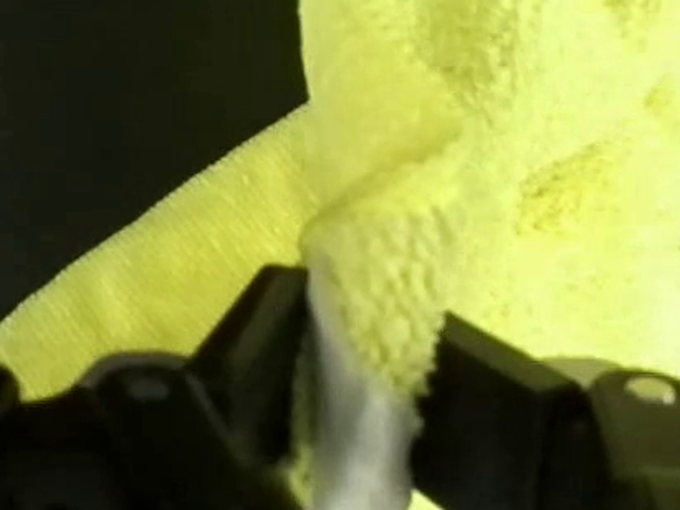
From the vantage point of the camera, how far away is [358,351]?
0.150 metres

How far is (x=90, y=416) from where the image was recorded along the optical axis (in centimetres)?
11.9

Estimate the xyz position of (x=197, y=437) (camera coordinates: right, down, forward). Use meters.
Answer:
(-0.013, 0.017, 0.113)

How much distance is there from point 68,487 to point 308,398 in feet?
0.153

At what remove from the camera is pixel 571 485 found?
110 mm

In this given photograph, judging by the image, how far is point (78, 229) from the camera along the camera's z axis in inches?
10.84

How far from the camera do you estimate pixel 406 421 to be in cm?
14.7

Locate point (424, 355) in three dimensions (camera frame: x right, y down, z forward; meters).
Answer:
(0.009, 0.012, 0.147)

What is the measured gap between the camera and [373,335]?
15.0cm

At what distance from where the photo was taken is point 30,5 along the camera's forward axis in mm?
265

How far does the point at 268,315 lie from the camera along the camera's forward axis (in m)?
0.148

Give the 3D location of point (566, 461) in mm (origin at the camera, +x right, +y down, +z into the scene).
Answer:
(19, 18, 113)

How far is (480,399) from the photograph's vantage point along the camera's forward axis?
0.457 ft
